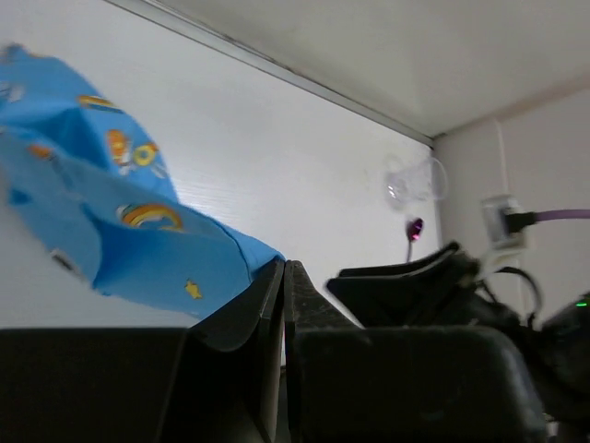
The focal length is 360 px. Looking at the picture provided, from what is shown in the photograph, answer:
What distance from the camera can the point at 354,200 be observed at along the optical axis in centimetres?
66.4

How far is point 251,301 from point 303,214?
47.9cm

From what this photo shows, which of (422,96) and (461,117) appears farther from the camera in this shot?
(461,117)

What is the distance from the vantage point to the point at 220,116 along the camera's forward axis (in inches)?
19.64

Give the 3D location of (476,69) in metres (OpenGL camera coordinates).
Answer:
(0.325, 0.285, -0.649)

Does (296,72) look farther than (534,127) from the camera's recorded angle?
No

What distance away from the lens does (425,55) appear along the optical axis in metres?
0.60

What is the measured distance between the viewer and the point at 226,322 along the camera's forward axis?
8.2cm

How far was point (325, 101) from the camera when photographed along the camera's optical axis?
0.66 m

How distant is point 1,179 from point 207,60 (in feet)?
0.97

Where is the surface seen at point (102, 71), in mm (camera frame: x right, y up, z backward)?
(-220, 175, -403)

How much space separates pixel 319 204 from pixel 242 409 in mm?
545

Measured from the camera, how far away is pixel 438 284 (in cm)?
28.5

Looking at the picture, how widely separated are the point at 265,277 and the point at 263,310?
0.095ft

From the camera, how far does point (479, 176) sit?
0.86m

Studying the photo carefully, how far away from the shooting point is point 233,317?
85 mm

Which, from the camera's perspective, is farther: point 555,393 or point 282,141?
point 282,141

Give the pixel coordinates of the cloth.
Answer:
[121,232]
